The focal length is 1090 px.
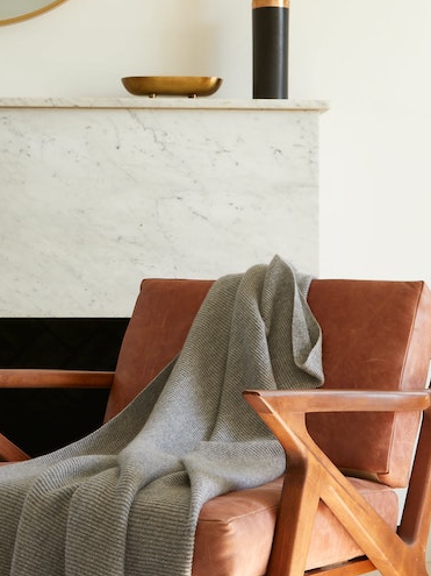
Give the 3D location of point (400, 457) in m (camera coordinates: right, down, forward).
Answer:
(0.33, 0.31, 2.01)

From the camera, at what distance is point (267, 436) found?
1949mm

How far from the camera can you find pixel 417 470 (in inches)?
80.7

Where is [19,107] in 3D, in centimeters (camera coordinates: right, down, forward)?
(-49, -45, 270)

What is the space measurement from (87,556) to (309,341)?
703 mm

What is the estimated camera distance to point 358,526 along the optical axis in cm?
174

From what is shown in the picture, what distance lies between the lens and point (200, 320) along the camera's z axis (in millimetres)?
2131

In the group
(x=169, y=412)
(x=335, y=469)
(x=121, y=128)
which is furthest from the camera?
(x=121, y=128)

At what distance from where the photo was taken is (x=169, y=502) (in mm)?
1555

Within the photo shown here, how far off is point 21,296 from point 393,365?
1.09 metres

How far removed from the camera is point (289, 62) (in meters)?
3.01

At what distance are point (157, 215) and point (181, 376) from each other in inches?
31.2

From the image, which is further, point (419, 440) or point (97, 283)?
point (97, 283)

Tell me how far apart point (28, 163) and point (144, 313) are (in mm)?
626

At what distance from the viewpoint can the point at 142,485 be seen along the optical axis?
1.63 metres

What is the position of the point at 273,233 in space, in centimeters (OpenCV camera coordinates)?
(15, -14, 277)

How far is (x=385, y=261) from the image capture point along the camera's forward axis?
3.06m

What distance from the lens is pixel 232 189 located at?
275 centimetres

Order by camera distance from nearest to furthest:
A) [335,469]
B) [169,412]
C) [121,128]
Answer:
[335,469] → [169,412] → [121,128]

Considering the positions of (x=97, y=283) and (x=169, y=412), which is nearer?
(x=169, y=412)

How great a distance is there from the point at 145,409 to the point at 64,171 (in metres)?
0.84

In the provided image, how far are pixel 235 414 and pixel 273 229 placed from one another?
867 millimetres

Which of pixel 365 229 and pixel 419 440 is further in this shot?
pixel 365 229
